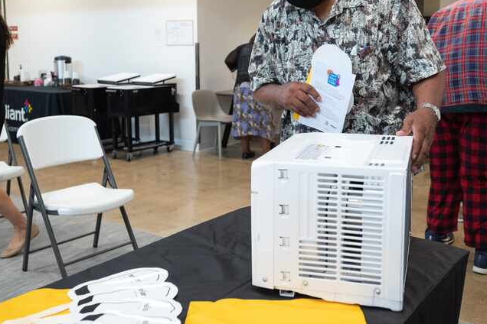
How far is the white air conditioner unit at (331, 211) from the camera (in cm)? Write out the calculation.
Opposite edges: (331, 132), (331, 301)
Actual size ≈ 31.4 cm
Size in pixels = 301 - 132 = 169 px
Focal length ≈ 520 px
Distance = focal length * actual size / size in pixels = 520 * 31.4 / 169 = 96.6 cm
